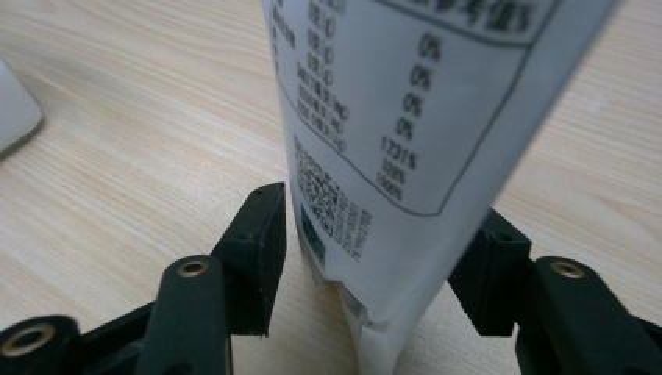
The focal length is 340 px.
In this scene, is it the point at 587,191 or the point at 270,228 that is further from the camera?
the point at 587,191

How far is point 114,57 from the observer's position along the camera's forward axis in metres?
0.210

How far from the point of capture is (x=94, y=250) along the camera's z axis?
13.3cm

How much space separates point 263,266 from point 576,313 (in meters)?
0.057

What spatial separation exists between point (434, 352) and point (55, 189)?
0.171 meters

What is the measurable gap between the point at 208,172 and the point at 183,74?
0.080m

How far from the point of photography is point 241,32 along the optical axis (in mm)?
234

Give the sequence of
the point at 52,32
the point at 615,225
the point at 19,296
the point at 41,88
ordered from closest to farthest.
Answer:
the point at 19,296 → the point at 615,225 → the point at 41,88 → the point at 52,32

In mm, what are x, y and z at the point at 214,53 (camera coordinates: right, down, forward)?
(-74, -85, 216)

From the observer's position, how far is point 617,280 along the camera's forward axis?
0.137 metres

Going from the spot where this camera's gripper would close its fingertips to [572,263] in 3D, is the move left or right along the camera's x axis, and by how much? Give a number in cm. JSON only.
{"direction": "right", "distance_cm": 4.0}

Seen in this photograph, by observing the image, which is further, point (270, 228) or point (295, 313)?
point (295, 313)

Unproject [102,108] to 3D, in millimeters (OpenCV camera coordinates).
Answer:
(-123, -42, 182)

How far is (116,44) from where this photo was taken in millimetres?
217

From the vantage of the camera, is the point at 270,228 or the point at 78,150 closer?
the point at 270,228

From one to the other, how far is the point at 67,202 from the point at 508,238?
0.555ft

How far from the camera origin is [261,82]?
201 millimetres

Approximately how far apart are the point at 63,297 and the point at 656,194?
10.35 inches

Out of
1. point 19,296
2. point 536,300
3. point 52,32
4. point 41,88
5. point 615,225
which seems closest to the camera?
point 536,300

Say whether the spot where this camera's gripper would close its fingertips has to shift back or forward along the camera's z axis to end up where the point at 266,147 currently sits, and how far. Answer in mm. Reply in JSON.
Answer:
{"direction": "forward", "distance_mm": 58}

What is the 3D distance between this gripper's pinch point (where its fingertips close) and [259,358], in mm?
61

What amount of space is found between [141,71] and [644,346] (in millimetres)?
240

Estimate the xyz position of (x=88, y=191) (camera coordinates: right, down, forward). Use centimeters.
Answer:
(-10.8, 0.2, 15.0)

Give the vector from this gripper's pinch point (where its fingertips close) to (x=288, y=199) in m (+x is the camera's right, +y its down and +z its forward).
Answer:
(-0.028, -0.001, 0.040)

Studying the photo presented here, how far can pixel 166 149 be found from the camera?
0.547ft

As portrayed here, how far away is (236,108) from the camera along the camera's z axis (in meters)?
0.187

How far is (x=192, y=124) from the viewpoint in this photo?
17.8 centimetres
